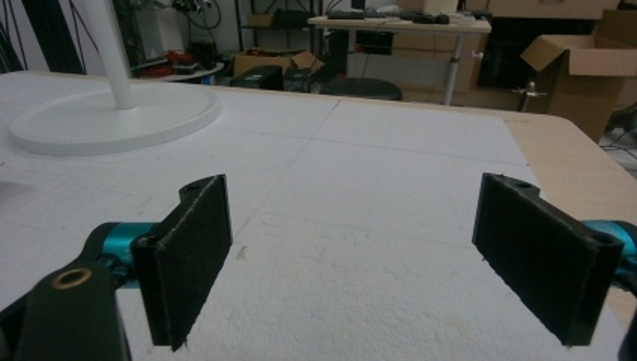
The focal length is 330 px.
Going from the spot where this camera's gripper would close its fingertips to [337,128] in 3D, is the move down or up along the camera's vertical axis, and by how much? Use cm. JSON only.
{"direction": "up", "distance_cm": 6.1}

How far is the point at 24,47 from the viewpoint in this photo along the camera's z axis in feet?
3.738

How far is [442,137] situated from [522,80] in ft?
7.809

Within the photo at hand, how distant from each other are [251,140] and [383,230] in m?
0.173

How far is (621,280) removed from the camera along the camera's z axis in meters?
0.065

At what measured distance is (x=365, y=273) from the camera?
174 millimetres

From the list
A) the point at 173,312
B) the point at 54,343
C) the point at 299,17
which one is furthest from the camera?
the point at 299,17

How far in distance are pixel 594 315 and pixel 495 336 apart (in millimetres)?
93

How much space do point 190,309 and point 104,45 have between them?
36.5 cm

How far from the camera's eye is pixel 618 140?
180.7 centimetres

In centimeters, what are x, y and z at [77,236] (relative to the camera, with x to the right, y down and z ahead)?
(-14.6, 3.5, 19.6)

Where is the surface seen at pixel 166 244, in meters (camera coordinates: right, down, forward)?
(-0.029, 0.012, 0.061)

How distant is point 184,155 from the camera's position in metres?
0.292

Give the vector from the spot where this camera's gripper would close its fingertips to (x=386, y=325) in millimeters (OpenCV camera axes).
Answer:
(22, 59, 35)

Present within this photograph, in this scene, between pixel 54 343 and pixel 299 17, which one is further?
pixel 299 17

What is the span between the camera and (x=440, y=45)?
6.740 ft

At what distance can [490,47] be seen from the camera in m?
2.199

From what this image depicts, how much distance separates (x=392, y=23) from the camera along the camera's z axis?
1.430m

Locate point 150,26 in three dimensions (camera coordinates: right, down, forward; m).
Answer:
(-1.439, -1.316, 2.783)

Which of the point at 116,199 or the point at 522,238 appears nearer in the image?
the point at 522,238

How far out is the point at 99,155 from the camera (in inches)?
11.46

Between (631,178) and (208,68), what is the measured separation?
3.140 metres

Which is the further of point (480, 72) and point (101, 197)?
point (480, 72)

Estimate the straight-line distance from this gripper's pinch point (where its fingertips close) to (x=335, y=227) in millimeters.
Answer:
96

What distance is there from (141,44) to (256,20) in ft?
3.426

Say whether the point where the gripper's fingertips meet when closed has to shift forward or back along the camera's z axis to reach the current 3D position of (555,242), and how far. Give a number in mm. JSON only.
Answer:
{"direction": "back", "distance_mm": 44}

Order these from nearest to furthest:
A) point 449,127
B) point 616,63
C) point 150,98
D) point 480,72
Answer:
1. point 449,127
2. point 150,98
3. point 616,63
4. point 480,72
